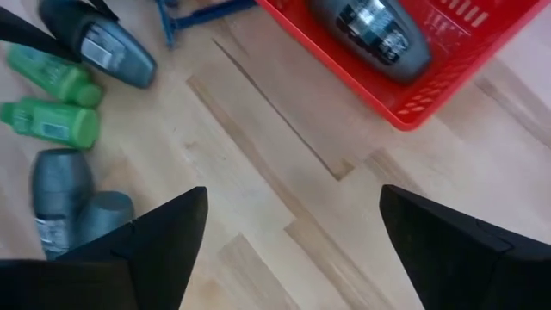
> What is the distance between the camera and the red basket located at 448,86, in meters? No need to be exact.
0.16 meters
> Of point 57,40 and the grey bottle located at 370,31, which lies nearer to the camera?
the grey bottle located at 370,31
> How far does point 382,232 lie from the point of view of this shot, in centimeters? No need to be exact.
21 centimeters
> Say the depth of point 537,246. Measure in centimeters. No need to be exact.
6 centimeters
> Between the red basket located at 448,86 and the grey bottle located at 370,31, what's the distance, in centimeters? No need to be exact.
6 centimeters
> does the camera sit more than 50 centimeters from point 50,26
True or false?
false
